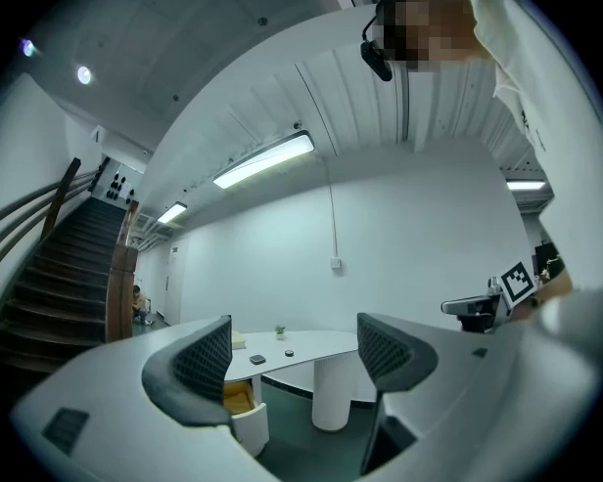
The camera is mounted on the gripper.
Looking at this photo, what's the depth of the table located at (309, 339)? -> Depth: 0.967m.
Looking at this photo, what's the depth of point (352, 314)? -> Depth: 1.155m.
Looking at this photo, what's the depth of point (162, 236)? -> Depth: 3.240m.
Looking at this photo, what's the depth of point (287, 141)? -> Depth: 1.087m.
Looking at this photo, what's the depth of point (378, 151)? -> Depth: 1.449m.
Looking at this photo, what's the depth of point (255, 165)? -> Depth: 1.333m.
